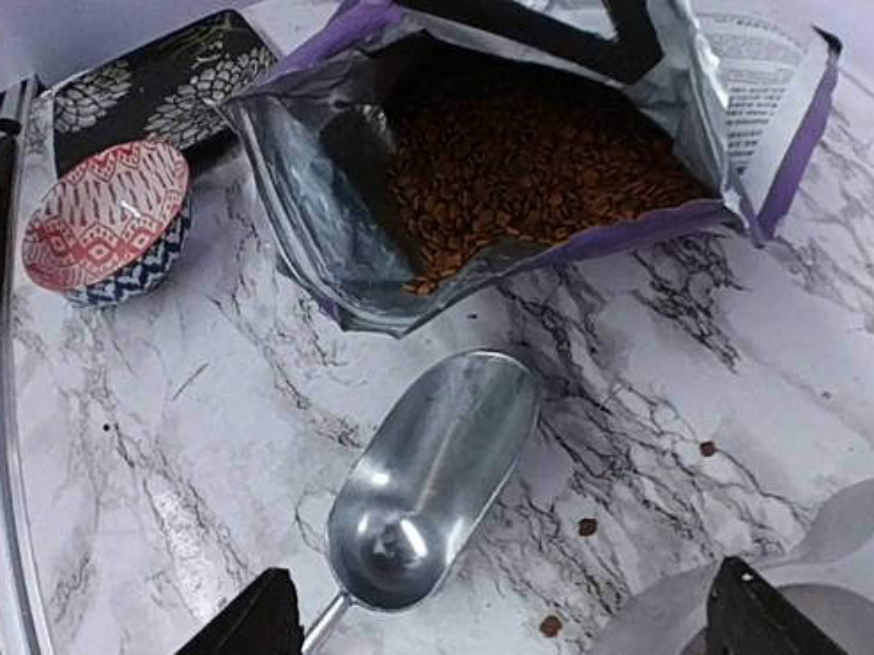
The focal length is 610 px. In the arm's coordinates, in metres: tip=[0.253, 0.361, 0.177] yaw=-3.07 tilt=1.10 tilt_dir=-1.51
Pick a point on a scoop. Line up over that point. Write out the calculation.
Scoop: at (429, 475)
Where the gripper would land: (493, 653)
Error right in the image ≈ -0.027 m
Error up in the image ≈ 0.071 m
Image right, in the arm's axes = (cos(yaw), sin(yaw)) = (cos(-3.07), sin(-3.07)) = (-0.997, -0.072)
Image up, in the arm's axes = (-sin(yaw), cos(yaw)) = (0.072, -0.997)
Move = error right · image right + error up · image up = -0.027 · (-0.997, -0.072) + 0.071 · (0.072, -0.997) = (0.032, -0.069) m
Goal = tip + move = (0.253, 0.361) + (0.032, -0.069) = (0.285, 0.292) m
Distance to move = √(0.032² + (-0.069)²) = 0.076 m
Lined up before moving (within 0.02 m)? 0.076 ≥ 0.02, so no
